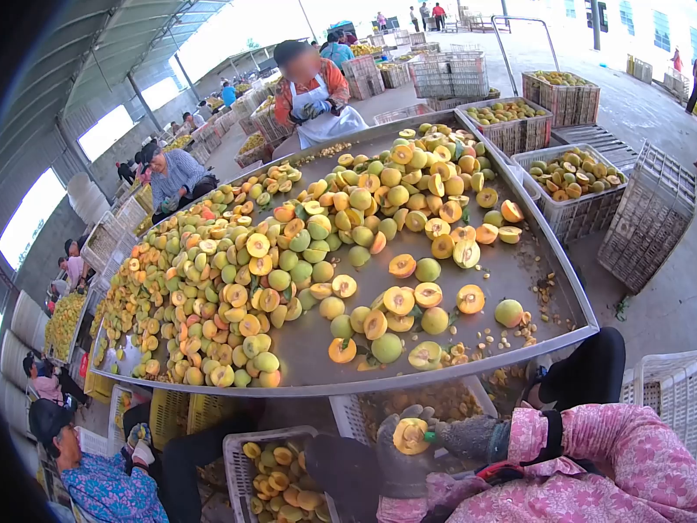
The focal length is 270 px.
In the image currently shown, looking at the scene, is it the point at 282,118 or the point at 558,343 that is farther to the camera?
the point at 282,118

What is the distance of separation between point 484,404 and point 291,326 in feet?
1.703

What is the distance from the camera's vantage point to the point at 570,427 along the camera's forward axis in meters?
0.200

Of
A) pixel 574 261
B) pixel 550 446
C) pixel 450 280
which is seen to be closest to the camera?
pixel 550 446

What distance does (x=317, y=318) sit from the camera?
0.664 meters

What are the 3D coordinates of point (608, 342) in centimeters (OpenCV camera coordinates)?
(48.8, 15.4, 31.1)

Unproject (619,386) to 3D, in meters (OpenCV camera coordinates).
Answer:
(0.502, 0.239, 0.264)

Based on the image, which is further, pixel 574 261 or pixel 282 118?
pixel 282 118

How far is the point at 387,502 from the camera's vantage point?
0.855 ft

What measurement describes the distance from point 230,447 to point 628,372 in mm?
1241

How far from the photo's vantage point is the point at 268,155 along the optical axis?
1958 millimetres

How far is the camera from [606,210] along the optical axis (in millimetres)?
763

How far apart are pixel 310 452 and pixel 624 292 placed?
1264mm

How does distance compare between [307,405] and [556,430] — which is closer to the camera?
[556,430]

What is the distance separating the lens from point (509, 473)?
0.871 ft

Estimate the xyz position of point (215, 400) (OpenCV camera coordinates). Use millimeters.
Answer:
(-572, 559, 909)

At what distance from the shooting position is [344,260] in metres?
0.779

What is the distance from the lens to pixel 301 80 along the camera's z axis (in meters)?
1.277

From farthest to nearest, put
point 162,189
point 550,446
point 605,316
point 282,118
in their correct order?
point 162,189
point 282,118
point 605,316
point 550,446

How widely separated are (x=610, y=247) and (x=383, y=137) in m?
1.108

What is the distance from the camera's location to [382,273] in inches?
28.63

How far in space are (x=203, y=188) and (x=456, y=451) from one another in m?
1.932

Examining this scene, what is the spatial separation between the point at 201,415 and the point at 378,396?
68.8cm
